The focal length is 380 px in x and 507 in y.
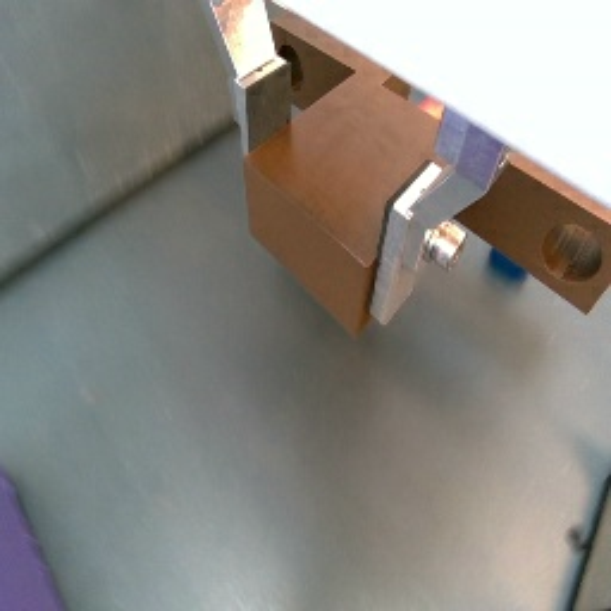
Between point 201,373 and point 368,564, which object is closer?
point 368,564

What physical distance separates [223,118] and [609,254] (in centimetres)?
23.7

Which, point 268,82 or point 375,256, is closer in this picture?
point 375,256

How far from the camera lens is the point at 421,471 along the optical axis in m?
0.163

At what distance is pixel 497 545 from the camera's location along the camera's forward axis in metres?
0.149

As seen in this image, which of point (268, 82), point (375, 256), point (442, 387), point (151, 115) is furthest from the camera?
point (151, 115)

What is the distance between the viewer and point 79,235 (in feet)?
0.758

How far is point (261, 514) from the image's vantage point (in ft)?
0.508

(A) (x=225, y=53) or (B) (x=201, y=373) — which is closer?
(A) (x=225, y=53)

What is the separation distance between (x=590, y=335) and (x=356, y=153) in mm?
149

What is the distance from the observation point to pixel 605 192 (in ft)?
0.198

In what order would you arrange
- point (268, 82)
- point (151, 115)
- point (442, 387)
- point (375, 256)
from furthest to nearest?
point (151, 115), point (442, 387), point (268, 82), point (375, 256)

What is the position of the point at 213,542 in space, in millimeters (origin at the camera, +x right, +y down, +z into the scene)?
(-34, 71, 150)

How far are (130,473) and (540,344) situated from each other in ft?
0.679

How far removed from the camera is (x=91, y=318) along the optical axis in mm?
201

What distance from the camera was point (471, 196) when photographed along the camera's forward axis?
10.2cm

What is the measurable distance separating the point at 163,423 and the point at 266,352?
0.180 ft

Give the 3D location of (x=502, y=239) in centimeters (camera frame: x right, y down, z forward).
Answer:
(9.5, -2.4, 17.3)

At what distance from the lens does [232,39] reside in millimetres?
143

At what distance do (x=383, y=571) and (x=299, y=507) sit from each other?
37mm

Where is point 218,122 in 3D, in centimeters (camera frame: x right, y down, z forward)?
(-5.8, -10.2, 27.2)

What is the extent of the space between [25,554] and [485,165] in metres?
0.176

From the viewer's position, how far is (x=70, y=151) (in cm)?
22.1
